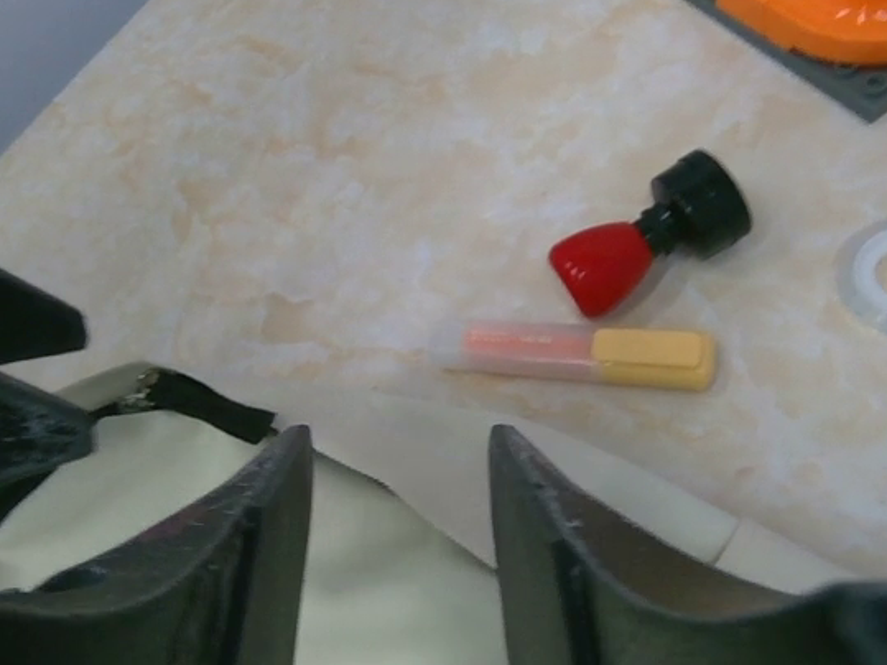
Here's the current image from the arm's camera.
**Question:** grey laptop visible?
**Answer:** nope

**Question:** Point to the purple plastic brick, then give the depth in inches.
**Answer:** not visible

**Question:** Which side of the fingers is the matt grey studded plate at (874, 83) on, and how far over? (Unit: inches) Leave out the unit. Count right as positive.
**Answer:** 7.8

